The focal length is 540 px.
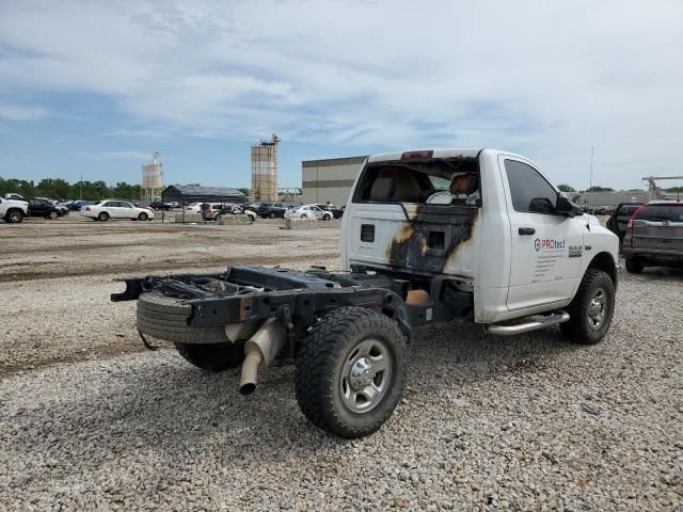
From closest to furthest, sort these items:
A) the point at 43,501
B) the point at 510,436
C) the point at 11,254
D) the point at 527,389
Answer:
the point at 43,501, the point at 510,436, the point at 527,389, the point at 11,254

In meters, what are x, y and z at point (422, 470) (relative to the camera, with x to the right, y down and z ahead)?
(0.49, 1.30, 3.25)

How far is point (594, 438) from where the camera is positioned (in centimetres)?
369

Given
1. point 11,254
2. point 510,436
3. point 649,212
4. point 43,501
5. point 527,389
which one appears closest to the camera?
point 43,501

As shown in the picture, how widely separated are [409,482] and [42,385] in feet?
10.7

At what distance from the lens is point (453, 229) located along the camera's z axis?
475cm

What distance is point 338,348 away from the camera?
131 inches

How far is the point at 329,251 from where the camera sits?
1756 centimetres

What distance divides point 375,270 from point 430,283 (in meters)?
0.79

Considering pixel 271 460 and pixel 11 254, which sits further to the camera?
pixel 11 254

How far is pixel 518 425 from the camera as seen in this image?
12.8 ft

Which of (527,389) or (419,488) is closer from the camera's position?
(419,488)

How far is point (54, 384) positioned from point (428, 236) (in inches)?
138

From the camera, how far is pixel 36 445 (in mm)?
3484

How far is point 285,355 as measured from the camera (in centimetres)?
366

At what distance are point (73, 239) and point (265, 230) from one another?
10.4m

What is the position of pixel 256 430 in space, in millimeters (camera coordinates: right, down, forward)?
(-588, 1209, 3727)

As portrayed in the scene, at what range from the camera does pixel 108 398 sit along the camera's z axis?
14.0 feet

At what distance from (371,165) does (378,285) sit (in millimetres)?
1468

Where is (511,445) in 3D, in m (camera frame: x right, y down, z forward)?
(1.13, 1.26, 3.58)

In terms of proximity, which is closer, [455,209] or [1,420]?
[1,420]

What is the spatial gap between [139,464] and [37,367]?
241 cm

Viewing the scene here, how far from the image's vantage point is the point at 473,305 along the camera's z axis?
15.6ft
